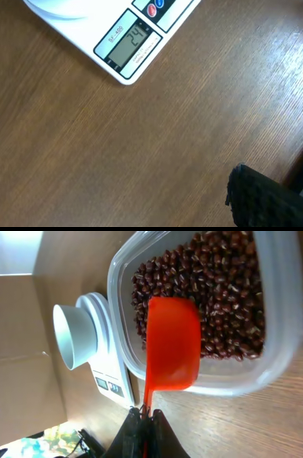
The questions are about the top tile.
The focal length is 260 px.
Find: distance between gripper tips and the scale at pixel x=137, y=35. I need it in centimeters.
23.3 centimeters.
